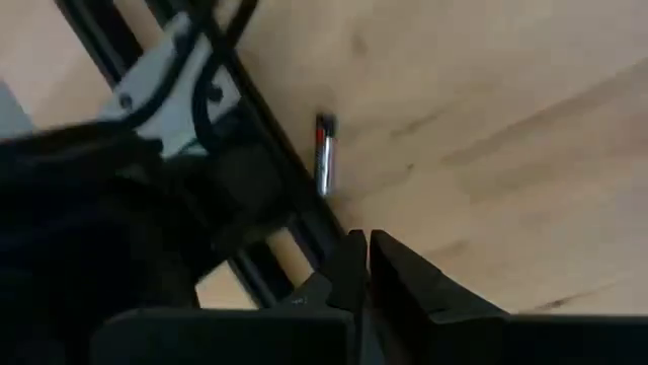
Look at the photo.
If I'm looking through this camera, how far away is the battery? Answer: 166 millimeters
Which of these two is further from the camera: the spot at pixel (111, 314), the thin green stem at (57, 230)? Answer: I don't see the thin green stem anywhere in the frame.
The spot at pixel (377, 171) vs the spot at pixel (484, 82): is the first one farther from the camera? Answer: yes
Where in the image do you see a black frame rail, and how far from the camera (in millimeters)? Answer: (274, 152), 168 millimeters
